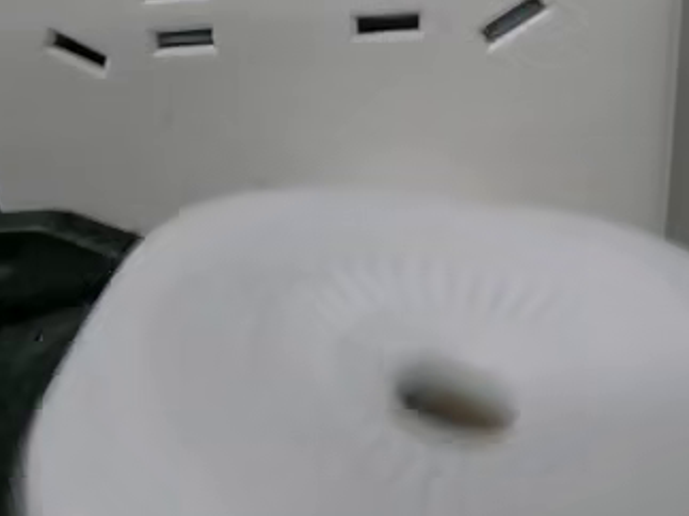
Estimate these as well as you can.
> Can you tell how far the surface at (602,359) is from the camera in millimeters?
roughly 72 mm
> Can you tell how far the surface at (628,167) is from the camera in millimeters?
roughly 110 mm
> Can you tell how far the surface at (158,474) is from the camera in millimeters?
roughly 65 mm
> Can you tell how far the surface at (325,318) is from the camera in millimeters?
roughly 74 mm
> Can you tell how far the surface at (124,293) is from the camera in millimeters?
roughly 75 mm
> Can you tell how far the surface at (348,446) is from the camera in millimeters?
roughly 67 mm
> What's the depth of the surface at (395,299) in this frame in millimeters?
roughly 76 mm
> What's the distance between the surface at (124,293) and the surface at (602,359) in millimeters?
roughly 43 mm
